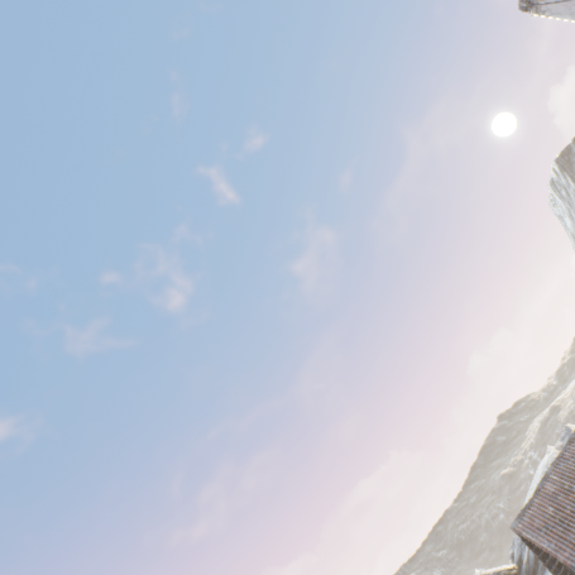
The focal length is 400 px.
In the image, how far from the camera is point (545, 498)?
17.0 m

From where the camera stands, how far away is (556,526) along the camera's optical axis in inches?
617

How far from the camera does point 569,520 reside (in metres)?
15.5

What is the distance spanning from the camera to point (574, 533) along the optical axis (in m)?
15.0

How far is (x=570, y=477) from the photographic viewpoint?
16.7m

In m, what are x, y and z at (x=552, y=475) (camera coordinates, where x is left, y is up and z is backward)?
(-12.20, -8.45, -17.49)

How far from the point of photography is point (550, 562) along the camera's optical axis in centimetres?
1733

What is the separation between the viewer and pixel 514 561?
32.9 metres

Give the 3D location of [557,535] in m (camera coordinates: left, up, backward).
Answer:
(-10.87, -9.74, -15.40)

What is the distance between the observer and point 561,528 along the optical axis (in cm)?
1546

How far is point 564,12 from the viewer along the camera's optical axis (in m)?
9.56
